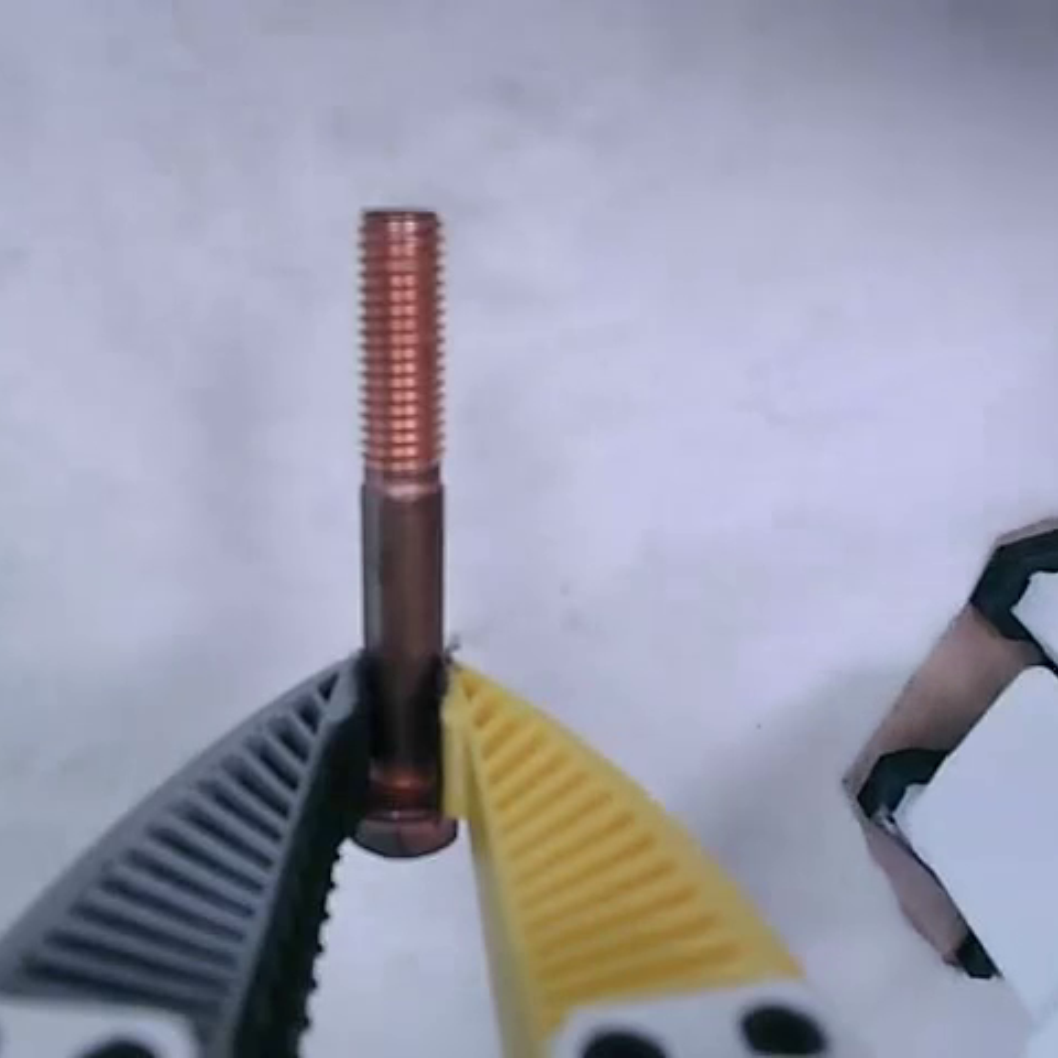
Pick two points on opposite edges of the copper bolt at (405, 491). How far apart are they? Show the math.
True size ≈ 7.7 cm
Edges: (405, 210), (405, 858)
Apparent size = 858 − 210 = 648 px
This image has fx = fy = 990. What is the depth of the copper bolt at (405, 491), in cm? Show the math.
Depth = focal length × true size ÷ apparent size = 990 × 7.7 ÷ 648 = 11.8 cm
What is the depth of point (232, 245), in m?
0.167
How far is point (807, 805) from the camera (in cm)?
22.0
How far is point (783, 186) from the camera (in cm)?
16.8
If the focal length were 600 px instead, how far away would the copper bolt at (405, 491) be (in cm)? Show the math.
Depth = focal length × true size ÷ apparent size = 600 × 7.7 ÷ 648 = 7.1 cm
